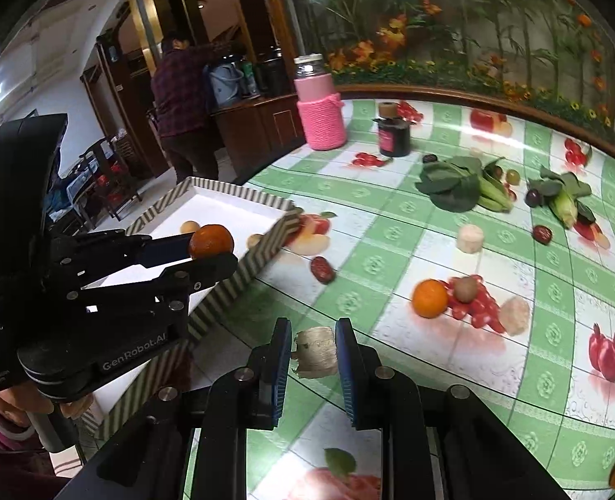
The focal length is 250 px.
Straight-line distance, the pale chunk at (315, 352) to point (369, 202): 23.6 centimetres.
Measured point to point, point (327, 63) and point (432, 193) are 123.7 centimetres apart.
The range from the camera to point (288, 444) is 13.6 centimetres.
